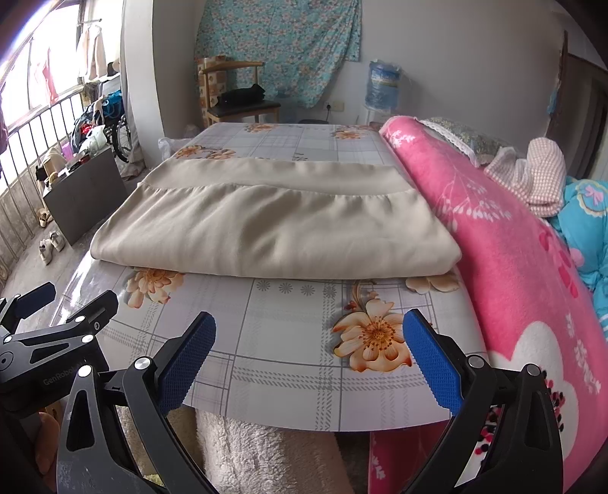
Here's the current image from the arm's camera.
Please compare the spot at pixel (304,131) and the spot at pixel (340,205) and say which is nearer to the camera.
the spot at pixel (340,205)
the spot at pixel (204,204) or the spot at pixel (300,145) nearer to camera
the spot at pixel (204,204)
camera distance: the spot at pixel (330,293) less than the spot at pixel (325,412)? Reply YES or NO.
NO
Give the depth of the spot at pixel (412,66) relative to the camera.
1.313 m
Estimate, in the real 3D scene, the distance from the spot at pixel (330,293) to the spot at pixel (304,131).
0.545 m
How far does the spot at pixel (325,412) sit from the spot at pixel (204,204)?
0.273 m
